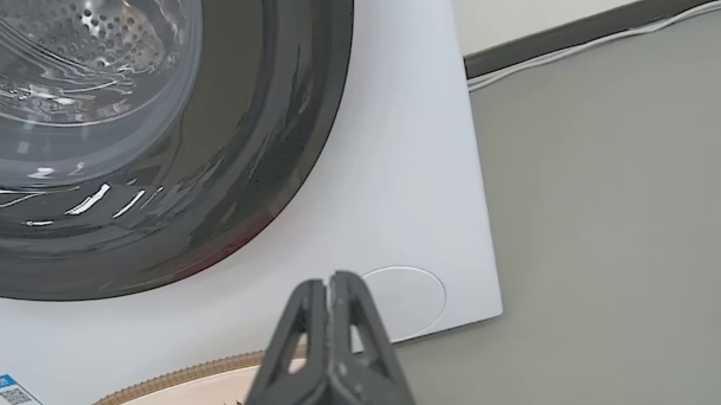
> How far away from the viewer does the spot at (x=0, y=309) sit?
21.1 in
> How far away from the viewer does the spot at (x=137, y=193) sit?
17.7 in
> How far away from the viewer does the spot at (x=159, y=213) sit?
17.8 in
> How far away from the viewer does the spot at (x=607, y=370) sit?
21.9 in
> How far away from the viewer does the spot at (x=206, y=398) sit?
20.5 in
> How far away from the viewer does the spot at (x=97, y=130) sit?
17.7 in
